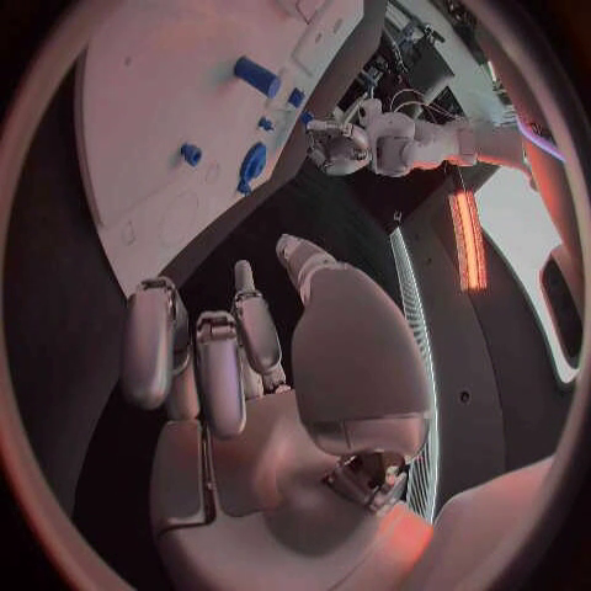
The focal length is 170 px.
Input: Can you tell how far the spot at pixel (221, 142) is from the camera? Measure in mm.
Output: The spot at pixel (221, 142) appears at a camera distance of 146 millimeters.
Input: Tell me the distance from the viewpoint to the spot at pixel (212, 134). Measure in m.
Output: The spot at pixel (212, 134) sits 0.125 meters from the camera.
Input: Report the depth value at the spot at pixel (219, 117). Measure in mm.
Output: Along the camera's viewing axis, the spot at pixel (219, 117) is 117 millimeters out.
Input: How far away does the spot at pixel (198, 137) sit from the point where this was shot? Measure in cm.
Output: The spot at pixel (198, 137) is at a depth of 11.1 centimeters.
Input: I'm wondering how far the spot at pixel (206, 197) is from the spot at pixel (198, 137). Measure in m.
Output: The real-world distance between the spot at pixel (198, 137) and the spot at pixel (206, 197) is approximately 0.089 meters.
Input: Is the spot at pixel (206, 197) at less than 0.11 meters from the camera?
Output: No
